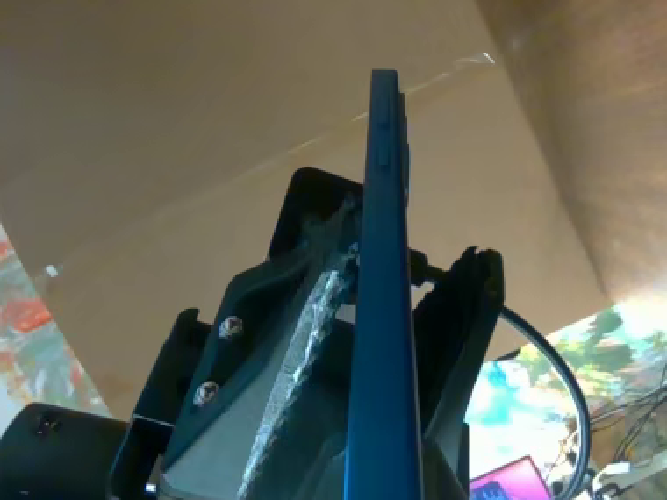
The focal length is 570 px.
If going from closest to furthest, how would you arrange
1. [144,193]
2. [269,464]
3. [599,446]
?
[269,464] < [144,193] < [599,446]

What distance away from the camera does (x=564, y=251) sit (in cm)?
78.7

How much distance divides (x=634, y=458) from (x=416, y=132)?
1.853m

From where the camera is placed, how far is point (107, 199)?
85.1 centimetres

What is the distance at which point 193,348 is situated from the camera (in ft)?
0.620

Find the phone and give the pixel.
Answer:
(385, 204)

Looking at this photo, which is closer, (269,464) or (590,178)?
(269,464)

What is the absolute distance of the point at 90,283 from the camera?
34.45 inches

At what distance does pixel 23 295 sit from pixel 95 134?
180.4cm

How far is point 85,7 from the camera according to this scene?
0.812 m

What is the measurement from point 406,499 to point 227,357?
10.1 centimetres

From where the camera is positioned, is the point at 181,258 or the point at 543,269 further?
the point at 181,258

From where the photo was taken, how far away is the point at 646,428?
2.176 metres

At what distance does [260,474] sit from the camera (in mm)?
153

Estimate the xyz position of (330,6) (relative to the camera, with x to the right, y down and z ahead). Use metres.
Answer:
(-0.002, -0.330, 0.777)

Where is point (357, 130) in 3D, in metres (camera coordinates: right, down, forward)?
(0.035, -0.165, 0.794)

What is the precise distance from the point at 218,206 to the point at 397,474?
0.784m

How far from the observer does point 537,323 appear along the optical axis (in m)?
0.803
